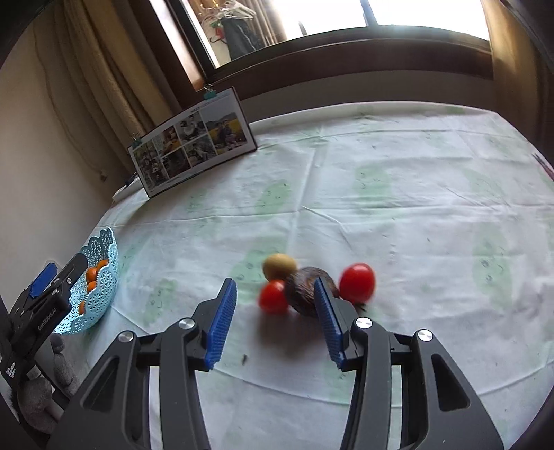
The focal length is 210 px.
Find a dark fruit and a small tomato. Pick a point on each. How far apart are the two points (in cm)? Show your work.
Dark fruit: pixel (304, 291), depth ≈ 13.5 cm
Small tomato: pixel (274, 297), depth ≈ 15.1 cm
Difference across the image ≈ 2.2 cm
Depth difference = 15.1 − 13.5 = 1.6 cm
Total distance = √(difference across the image² + depth difference²) = √(2.2² + 1.6²) = 2.7 cm
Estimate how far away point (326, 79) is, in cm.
56.3
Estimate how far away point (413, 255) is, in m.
0.149
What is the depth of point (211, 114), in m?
0.376
